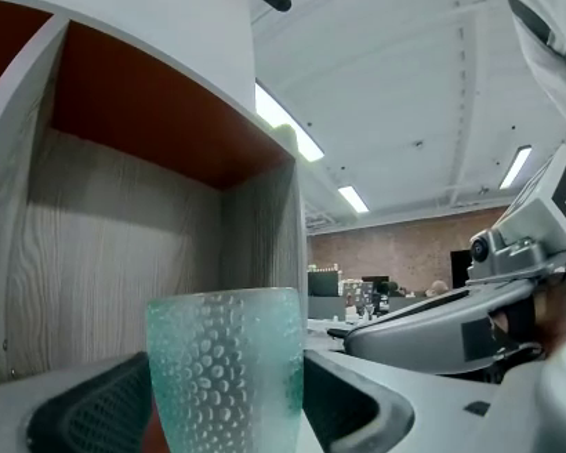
From the camera, the surface at 272,278 is more distant than the cup near 227,391 by 0.168 meters.
From the camera, the surface at 171,176 is more distant than the surface at 188,68 by 0.111 meters.
From the camera, the surface at 170,249 is more distant than the surface at 108,420 by 0.183 meters.
Measured from the camera, the surface at 113,323 is 0.148 meters away.
The actual distance between the cup near 227,391 and the surface at 108,420 is close to 0.051 meters.
The surface at 42,144 has a depth from the camera of 0.103 meters.
